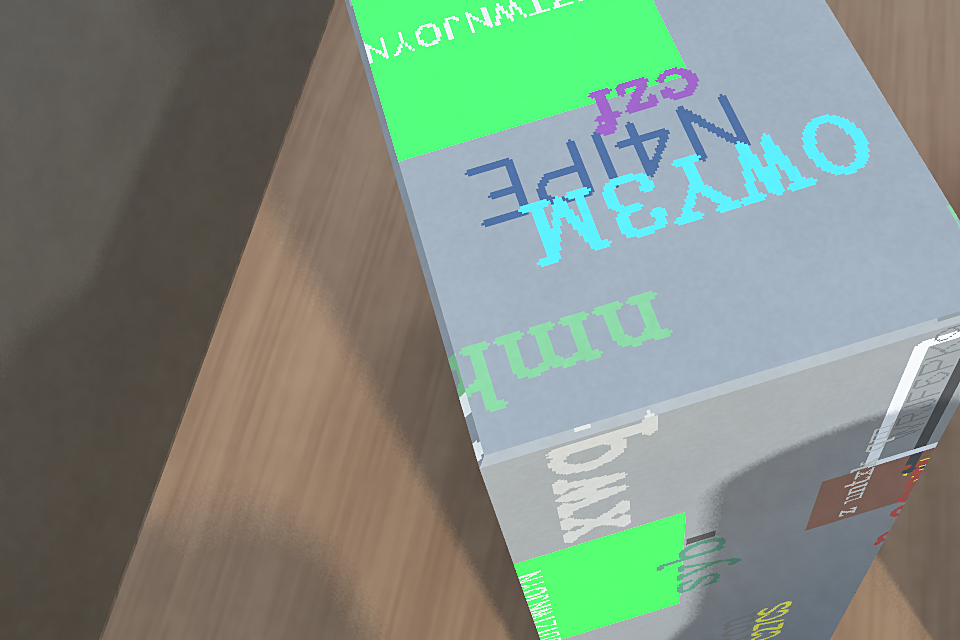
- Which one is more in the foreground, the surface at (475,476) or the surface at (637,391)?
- the surface at (637,391)
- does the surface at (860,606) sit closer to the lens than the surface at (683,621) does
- no
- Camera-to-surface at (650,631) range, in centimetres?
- about 17.9 cm
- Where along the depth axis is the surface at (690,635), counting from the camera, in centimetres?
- about 18.8 cm
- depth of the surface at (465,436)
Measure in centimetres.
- about 36.4 cm
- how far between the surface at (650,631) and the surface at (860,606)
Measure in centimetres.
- about 16.7 cm
